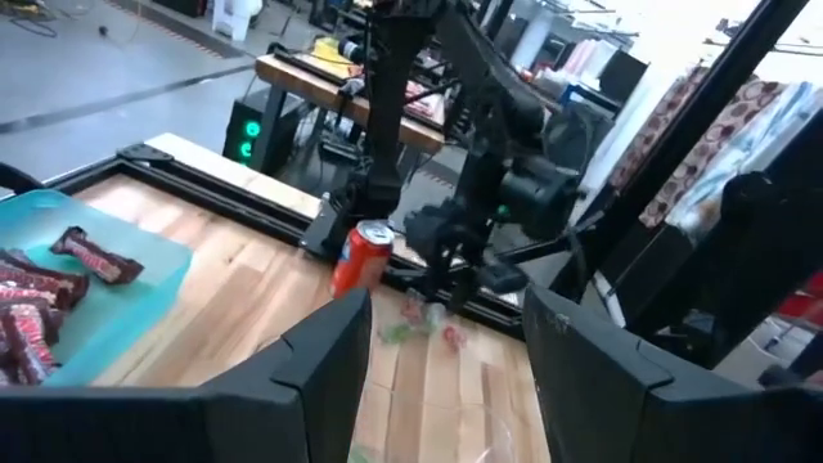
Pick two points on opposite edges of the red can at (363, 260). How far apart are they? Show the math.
Physical size: about 6.4 cm
Edges: (341, 252), (383, 268)
Size in the image = sqrt((383 - 341)^2 + (268 - 252)^2) = 45 px
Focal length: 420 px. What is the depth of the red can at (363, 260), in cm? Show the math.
Depth = focal length * physical size / size in the image = 420 * 6.4 / 45 = 59.7 cm
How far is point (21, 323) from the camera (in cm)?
35.3
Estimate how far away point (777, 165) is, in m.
1.845
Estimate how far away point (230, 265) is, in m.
0.590
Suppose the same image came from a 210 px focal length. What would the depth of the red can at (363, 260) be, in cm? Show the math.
Depth = focal length * physical size / size in the image = 210 * 6.4 / 45 = 29.9 cm
